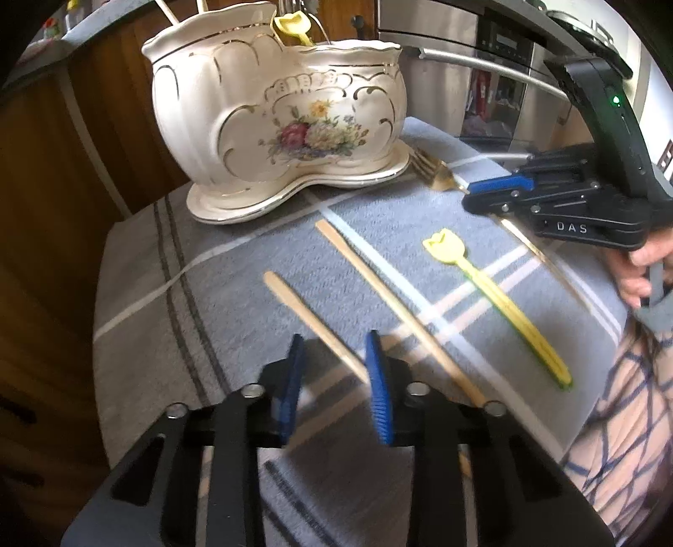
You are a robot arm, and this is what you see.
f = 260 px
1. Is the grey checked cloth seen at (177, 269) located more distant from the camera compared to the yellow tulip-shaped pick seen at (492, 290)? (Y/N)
Y
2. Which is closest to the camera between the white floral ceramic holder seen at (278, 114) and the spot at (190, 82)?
spot at (190, 82)
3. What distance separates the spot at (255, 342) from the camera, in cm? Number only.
13.3
